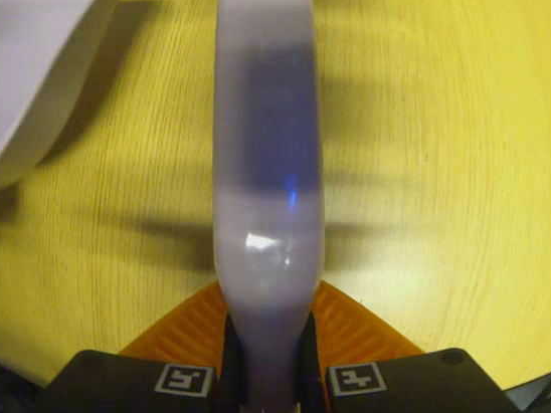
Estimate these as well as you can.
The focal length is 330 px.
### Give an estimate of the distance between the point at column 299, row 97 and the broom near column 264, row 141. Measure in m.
0.019 metres

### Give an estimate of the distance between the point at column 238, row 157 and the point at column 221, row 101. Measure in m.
0.022 metres

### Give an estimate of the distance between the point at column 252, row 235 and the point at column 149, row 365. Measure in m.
0.054 metres

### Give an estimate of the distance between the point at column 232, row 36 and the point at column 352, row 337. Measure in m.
0.122 metres

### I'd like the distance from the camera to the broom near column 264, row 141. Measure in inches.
3.7 inches

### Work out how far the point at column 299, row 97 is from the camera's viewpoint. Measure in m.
0.095 metres

